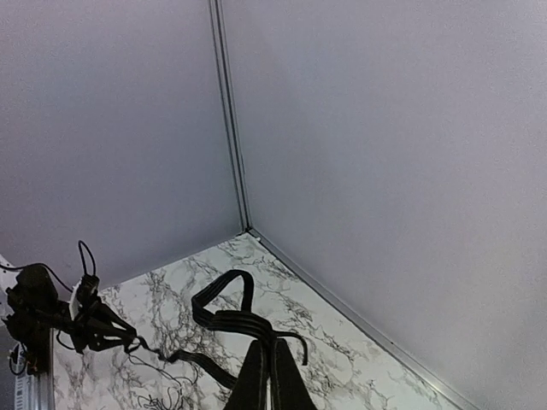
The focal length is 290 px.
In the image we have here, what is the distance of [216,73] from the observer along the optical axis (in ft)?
2.73

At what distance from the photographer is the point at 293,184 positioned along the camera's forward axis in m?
0.72

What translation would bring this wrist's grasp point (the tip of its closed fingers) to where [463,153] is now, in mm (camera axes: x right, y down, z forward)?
(255, -116, 227)

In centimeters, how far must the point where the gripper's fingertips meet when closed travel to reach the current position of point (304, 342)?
56.1

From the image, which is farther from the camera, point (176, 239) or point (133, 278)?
point (176, 239)

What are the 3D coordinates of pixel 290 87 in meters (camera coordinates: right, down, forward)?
(0.051, -0.248, 0.602)

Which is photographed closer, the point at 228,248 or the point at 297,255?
the point at 297,255

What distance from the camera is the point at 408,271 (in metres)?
0.47

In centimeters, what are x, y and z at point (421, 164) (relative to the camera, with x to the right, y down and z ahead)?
(22.6, -5.6, 38.7)

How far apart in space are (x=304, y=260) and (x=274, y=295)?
0.13 m

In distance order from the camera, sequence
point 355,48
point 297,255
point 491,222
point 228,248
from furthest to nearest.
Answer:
point 228,248 → point 297,255 → point 355,48 → point 491,222

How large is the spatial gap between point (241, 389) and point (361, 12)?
1.589 ft

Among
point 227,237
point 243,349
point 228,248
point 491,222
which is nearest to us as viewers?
point 491,222

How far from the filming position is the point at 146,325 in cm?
66.2

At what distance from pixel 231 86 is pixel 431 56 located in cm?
64.0

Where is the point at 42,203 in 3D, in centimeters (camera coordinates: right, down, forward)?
(-63.8, 0.3, 67.3)

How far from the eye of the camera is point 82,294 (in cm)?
38.7

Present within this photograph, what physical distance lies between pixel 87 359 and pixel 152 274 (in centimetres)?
34.1

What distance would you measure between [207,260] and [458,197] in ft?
2.40

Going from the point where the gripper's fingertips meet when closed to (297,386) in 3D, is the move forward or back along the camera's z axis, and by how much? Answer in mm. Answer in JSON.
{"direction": "back", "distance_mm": 28}

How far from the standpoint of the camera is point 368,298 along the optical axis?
588mm

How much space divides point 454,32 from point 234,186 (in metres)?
0.83

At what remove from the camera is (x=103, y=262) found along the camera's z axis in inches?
32.79

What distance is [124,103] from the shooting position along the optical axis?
0.72 meters

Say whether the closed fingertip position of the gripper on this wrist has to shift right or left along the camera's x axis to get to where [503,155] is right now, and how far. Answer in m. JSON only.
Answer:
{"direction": "right", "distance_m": 0.283}

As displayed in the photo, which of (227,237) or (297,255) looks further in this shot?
(227,237)

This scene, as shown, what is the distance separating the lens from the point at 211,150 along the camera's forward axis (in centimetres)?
91.7
